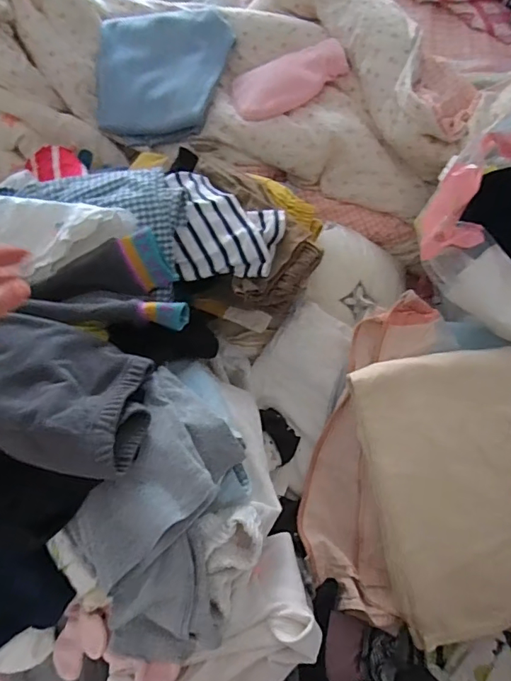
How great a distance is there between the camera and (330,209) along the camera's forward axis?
80.0cm

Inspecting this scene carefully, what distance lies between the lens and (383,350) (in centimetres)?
62.0

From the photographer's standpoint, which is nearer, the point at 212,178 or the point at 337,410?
the point at 337,410

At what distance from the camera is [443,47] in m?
0.992

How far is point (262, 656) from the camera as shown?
48.7 cm

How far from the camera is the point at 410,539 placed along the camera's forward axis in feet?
1.926

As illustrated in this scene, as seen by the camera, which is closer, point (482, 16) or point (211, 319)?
point (211, 319)

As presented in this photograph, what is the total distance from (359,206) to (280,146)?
0.517ft

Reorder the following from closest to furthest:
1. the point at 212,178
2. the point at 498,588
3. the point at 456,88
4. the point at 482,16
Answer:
1. the point at 498,588
2. the point at 212,178
3. the point at 456,88
4. the point at 482,16

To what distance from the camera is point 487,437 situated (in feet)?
1.876

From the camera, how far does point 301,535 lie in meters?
0.606

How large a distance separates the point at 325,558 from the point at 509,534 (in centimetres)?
21.9

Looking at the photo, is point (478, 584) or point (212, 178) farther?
point (212, 178)

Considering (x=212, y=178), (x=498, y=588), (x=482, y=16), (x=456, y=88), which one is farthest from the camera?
(x=482, y=16)

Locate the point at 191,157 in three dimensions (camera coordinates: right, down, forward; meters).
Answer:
(-0.091, -0.260, 0.691)

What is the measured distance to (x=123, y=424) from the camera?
0.463 meters

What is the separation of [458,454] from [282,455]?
0.225m

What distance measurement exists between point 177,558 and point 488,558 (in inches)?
14.89

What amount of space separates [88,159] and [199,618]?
723 mm

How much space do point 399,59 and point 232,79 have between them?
268 mm

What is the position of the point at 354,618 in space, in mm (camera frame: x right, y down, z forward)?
(125, 352, 617)

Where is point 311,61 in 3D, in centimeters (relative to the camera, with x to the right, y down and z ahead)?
(8.5, -42.8, 74.6)

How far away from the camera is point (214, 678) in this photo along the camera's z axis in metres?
0.497
